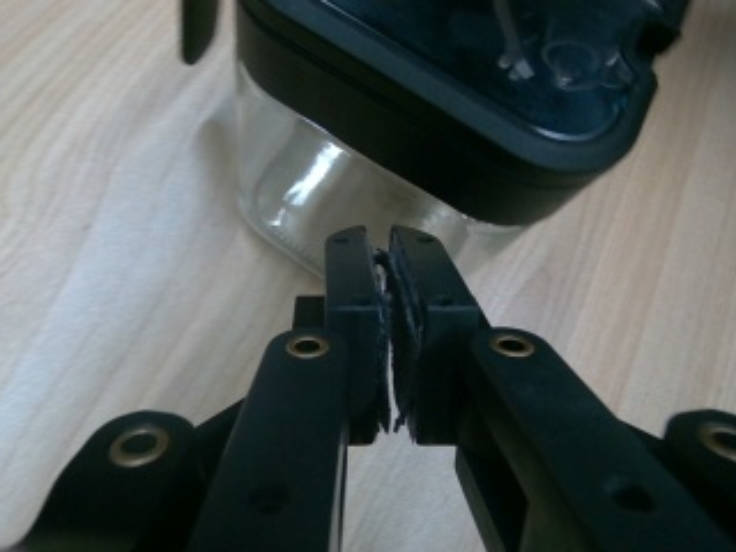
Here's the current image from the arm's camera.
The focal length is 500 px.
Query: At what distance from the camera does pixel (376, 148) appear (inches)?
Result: about 3.3 inches
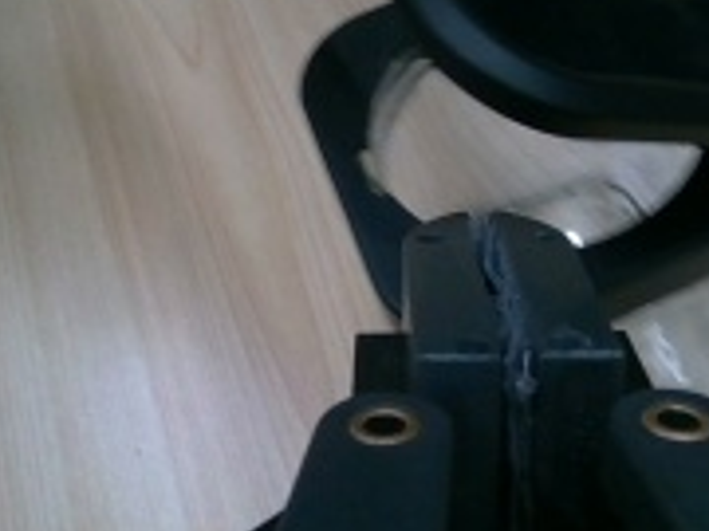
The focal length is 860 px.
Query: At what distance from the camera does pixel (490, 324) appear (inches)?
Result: about 3.3 inches
